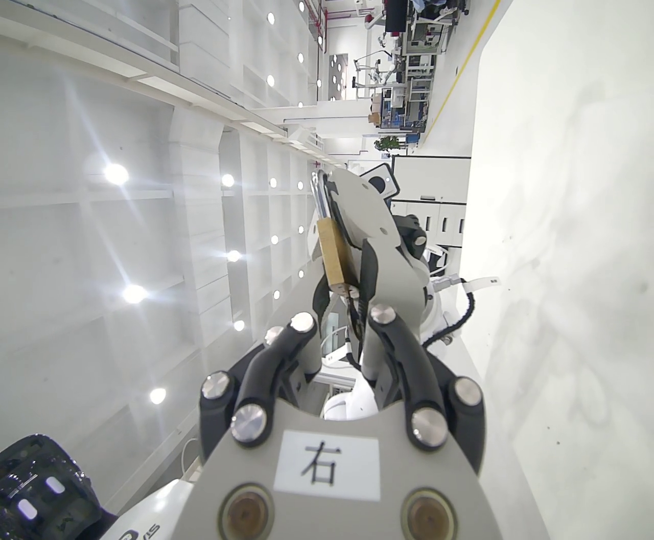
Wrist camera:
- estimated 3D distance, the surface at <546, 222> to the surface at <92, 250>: 3825 mm
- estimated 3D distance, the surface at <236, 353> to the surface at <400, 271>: 5788 mm
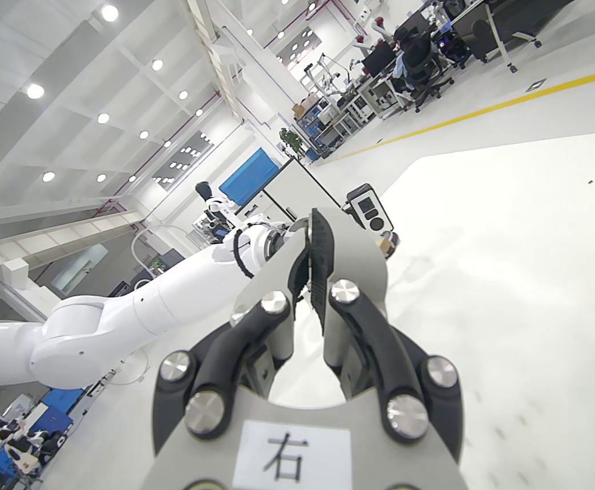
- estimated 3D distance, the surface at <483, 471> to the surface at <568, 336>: 119 mm
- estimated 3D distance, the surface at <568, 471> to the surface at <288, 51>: 7466 mm
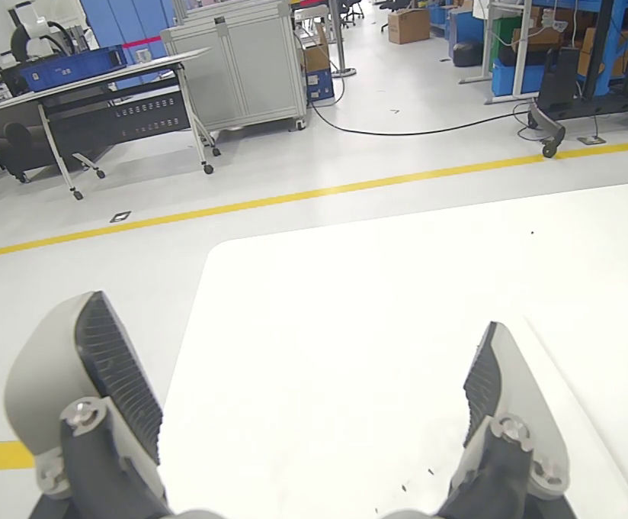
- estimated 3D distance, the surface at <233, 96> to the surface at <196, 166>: 698 mm
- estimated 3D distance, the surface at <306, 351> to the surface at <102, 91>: 2945 mm
